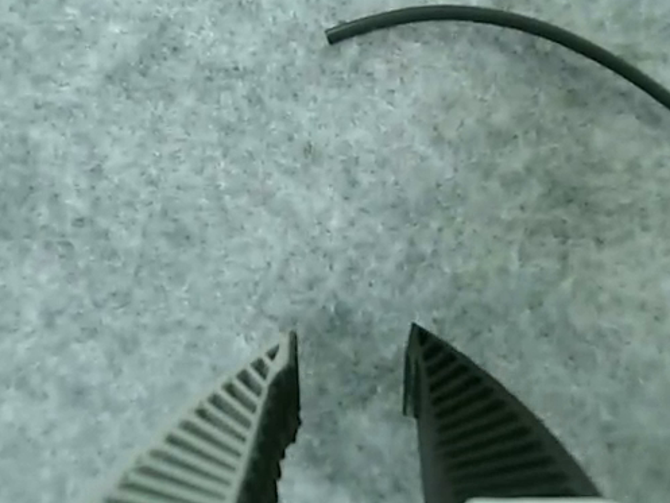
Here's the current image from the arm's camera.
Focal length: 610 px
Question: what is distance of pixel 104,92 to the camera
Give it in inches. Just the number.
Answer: 5.6

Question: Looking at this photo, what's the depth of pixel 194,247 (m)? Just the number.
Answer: 0.142

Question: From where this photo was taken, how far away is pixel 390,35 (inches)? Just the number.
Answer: 5.7

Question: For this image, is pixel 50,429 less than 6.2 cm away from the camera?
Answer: No.

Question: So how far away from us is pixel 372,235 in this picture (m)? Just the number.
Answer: 0.143

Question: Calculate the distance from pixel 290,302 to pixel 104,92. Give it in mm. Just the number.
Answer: 64

